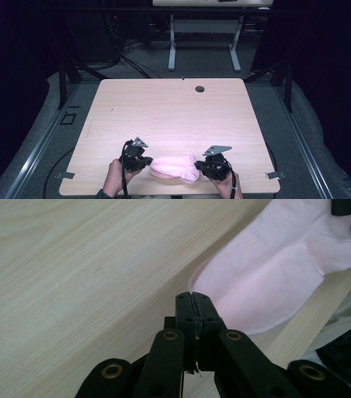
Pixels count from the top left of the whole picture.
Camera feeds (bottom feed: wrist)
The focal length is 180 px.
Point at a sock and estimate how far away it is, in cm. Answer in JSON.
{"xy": [269, 269], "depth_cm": 16.3}
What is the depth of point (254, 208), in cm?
19.9
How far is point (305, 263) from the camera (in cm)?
16.5
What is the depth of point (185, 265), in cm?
16.9
